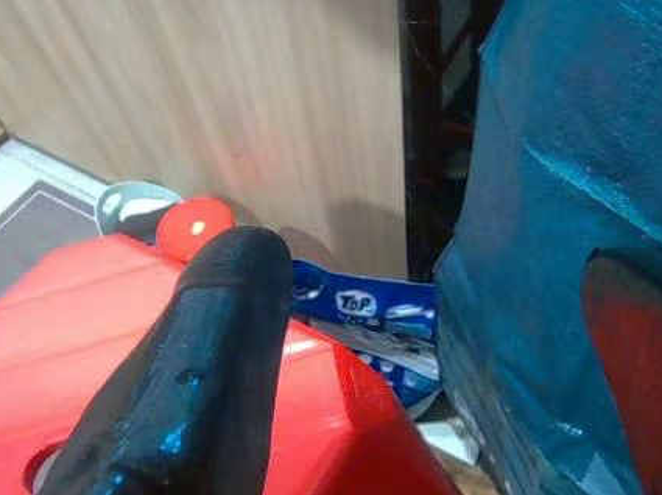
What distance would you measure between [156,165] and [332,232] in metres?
0.312

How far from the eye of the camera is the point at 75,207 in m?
1.127

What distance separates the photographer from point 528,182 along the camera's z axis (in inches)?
13.12

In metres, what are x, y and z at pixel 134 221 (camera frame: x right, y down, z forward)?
(-0.284, -0.039, 0.940)

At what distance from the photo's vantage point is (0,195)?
3.843 ft

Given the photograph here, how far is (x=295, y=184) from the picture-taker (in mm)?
758

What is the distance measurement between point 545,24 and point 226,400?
0.269m

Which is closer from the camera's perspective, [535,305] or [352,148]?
[535,305]

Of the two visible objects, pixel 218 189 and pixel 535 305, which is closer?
pixel 535 305

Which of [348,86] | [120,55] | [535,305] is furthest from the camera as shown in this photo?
[120,55]

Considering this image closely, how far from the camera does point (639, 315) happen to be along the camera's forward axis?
0.268ft

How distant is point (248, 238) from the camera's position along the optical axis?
93 mm

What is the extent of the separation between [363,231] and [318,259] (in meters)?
0.148

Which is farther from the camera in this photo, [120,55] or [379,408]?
[120,55]

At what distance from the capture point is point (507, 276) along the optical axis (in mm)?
400

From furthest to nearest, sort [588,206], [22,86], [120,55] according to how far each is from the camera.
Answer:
1. [22,86]
2. [120,55]
3. [588,206]

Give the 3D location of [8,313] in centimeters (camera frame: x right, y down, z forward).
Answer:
(-21.0, 4.3, 43.0)

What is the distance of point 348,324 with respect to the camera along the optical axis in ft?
2.461

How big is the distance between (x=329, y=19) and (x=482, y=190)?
0.666ft

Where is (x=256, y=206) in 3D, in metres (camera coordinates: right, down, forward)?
(-0.099, -0.057, 0.865)

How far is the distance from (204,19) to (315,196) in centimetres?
24.7

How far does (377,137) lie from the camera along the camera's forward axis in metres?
0.593

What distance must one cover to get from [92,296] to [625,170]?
33.7 centimetres
